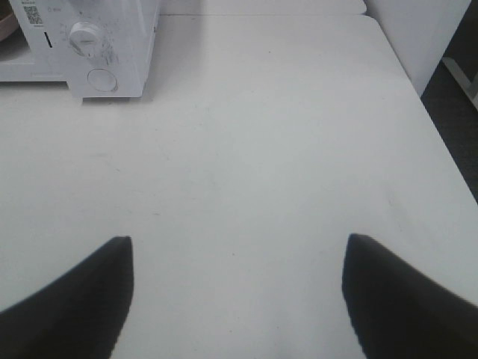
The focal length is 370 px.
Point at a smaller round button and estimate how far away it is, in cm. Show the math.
Location: (101, 78)
Edge pixels: (87, 80), (116, 80)
Size in pixels = 116 - 87 = 29 px
Actual size ≈ 3.6 cm
Depth = focal length · actual size / size in pixels = 370 · 3.6 / 29 = 45.9 cm
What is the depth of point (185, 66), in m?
0.58
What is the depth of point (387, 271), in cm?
9.3
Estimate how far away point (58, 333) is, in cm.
7.1
